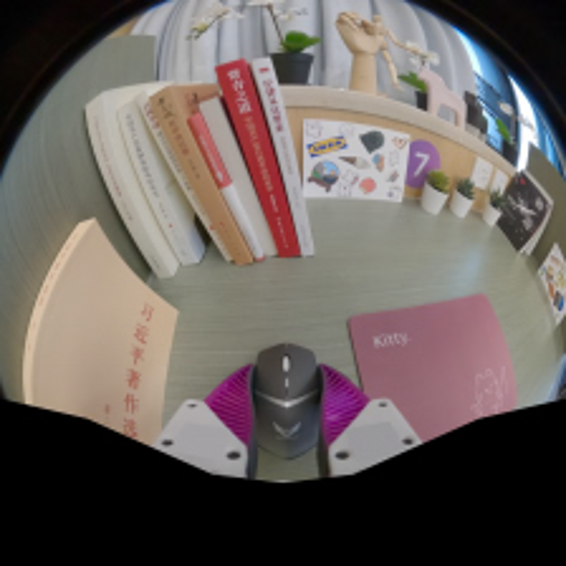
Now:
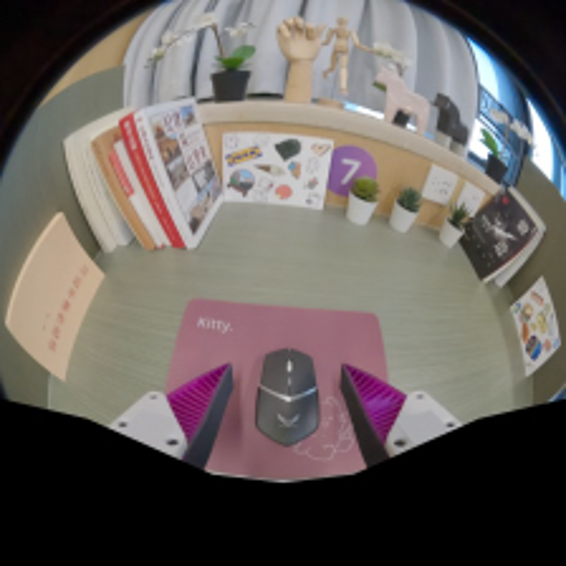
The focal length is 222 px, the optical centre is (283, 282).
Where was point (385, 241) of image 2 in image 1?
[458, 228]
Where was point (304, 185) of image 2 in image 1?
[386, 178]
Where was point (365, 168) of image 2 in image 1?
[432, 161]
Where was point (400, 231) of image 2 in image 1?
[460, 216]
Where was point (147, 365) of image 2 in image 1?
hidden
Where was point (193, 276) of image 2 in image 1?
[332, 289]
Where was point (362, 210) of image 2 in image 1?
[437, 201]
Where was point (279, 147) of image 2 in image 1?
[364, 139]
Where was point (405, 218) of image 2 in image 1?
[464, 205]
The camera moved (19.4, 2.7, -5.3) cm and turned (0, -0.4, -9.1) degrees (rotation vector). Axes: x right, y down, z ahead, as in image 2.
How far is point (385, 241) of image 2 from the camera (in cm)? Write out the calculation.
Match in image 1: (458, 228)
Lens distortion: too large to triangulate
Depth: about 40.4 cm
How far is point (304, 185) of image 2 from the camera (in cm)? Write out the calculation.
Match in image 1: (386, 178)
Lens distortion: too large to triangulate
Depth: about 41.9 cm
